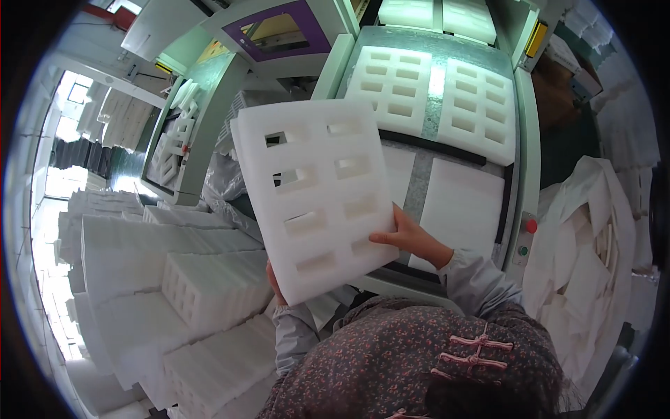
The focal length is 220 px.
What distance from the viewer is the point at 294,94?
4.454 feet

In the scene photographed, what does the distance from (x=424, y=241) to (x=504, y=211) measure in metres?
0.344

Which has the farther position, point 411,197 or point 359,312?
point 411,197

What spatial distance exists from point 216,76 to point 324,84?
2.710 feet

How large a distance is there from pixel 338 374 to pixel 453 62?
805mm

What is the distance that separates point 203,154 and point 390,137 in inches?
35.95

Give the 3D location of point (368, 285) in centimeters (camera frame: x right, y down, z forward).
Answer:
(7.4, 18.0, 53.9)

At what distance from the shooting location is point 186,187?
89.8cm

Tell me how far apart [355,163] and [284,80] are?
1.250 metres

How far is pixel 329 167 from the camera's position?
329mm

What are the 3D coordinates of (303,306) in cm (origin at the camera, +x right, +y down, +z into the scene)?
(-7.8, 19.5, 43.8)

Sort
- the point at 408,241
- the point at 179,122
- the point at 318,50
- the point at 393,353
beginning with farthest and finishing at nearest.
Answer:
the point at 179,122 > the point at 318,50 > the point at 408,241 > the point at 393,353

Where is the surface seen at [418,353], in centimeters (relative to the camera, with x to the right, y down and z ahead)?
(9.1, 15.8, 20.0)

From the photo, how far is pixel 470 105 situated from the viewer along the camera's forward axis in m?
0.464

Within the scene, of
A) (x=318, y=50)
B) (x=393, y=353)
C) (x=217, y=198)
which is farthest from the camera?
(x=217, y=198)

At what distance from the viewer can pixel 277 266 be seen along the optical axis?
12.70 inches

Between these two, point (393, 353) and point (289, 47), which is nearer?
point (393, 353)

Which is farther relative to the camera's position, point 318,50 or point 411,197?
point 318,50

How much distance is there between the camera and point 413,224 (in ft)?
1.238

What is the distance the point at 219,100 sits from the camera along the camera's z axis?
2.876ft

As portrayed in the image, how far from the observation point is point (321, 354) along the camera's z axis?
0.786ft

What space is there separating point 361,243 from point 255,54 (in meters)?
1.214

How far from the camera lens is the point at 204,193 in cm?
183.2
